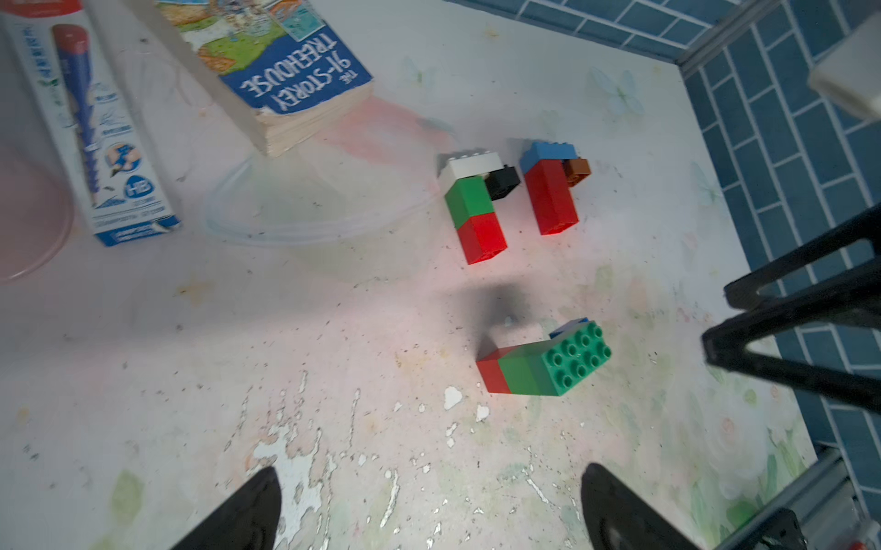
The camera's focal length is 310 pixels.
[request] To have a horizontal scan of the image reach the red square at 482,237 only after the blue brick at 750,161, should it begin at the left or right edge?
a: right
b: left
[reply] a: right
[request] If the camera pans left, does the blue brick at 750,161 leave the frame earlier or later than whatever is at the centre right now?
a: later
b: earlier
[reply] b: earlier
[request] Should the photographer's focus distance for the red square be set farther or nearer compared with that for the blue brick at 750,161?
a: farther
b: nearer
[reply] b: nearer
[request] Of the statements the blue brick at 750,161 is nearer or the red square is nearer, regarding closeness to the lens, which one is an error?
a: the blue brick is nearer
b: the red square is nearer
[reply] a: the blue brick is nearer
